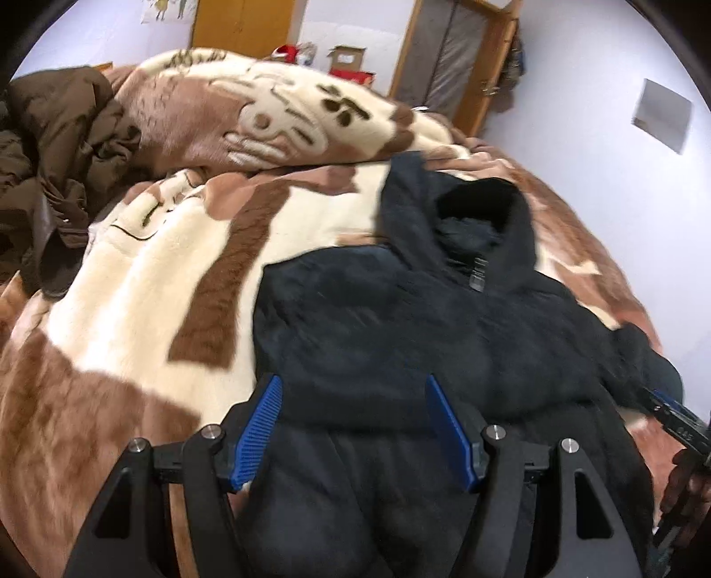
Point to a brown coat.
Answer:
(57, 146)

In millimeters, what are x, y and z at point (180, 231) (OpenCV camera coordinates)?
(-229, -98, 304)

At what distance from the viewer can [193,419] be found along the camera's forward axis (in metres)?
0.18

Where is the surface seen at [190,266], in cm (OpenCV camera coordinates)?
(-19.4, -4.7, 28.8)

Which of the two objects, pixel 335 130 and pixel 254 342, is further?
pixel 335 130

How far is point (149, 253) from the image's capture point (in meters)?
0.27

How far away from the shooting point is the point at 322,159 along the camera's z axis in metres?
0.51

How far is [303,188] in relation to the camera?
0.44 metres

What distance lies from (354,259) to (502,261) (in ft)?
0.75

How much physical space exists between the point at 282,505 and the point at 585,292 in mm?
634

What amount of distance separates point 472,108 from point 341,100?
209.6cm

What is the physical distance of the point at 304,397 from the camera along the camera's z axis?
186mm

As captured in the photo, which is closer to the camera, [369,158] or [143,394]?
[143,394]

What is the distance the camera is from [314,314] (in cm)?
21.6

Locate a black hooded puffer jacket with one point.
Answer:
(399,320)

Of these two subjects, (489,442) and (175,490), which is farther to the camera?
(175,490)

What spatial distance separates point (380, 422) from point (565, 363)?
0.24m

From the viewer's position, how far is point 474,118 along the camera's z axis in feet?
5.36

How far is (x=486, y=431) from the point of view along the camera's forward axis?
71 millimetres
